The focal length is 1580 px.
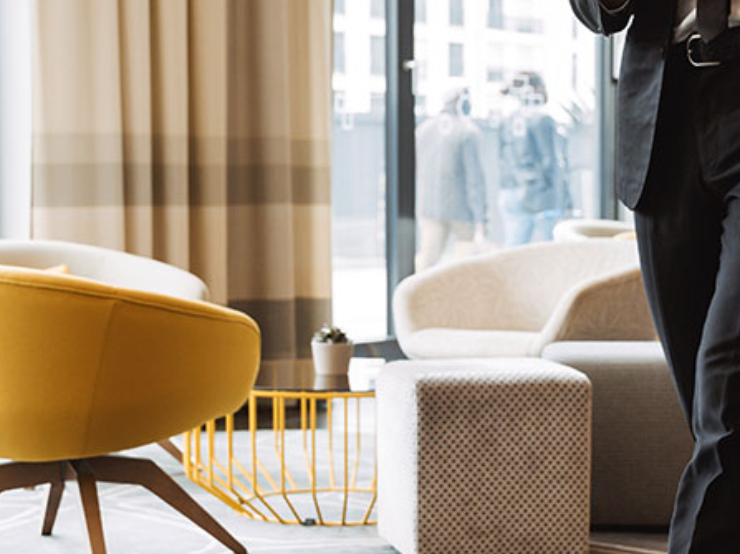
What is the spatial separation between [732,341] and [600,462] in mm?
1716

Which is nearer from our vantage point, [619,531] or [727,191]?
[727,191]

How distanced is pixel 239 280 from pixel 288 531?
6.44 ft

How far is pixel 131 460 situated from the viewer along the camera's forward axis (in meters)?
3.10

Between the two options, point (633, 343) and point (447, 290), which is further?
point (447, 290)

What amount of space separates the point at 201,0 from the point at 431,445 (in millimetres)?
2502

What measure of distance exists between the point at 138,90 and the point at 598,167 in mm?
3171

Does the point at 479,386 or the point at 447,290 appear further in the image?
the point at 447,290

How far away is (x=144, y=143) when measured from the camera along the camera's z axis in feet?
16.3

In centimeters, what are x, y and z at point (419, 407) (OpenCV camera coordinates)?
(10, 25, 305)

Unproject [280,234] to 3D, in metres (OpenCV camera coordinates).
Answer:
(-0.30, -0.15, 5.39)

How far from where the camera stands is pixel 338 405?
5.68 meters

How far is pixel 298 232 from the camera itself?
217 inches

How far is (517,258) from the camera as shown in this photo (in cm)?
465

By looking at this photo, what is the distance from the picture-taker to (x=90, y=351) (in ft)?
9.34

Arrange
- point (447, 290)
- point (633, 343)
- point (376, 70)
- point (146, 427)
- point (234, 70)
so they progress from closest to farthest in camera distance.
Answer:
point (146, 427) < point (633, 343) < point (447, 290) < point (234, 70) < point (376, 70)

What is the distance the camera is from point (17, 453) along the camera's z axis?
294cm

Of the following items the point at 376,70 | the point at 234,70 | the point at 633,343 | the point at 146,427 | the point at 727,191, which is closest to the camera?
the point at 727,191

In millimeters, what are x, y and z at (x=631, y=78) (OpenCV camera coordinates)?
(324, -246, 1939)

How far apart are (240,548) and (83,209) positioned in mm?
1845

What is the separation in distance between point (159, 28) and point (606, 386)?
87.5 inches

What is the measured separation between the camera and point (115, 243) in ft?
16.1

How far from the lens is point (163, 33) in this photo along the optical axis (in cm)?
501
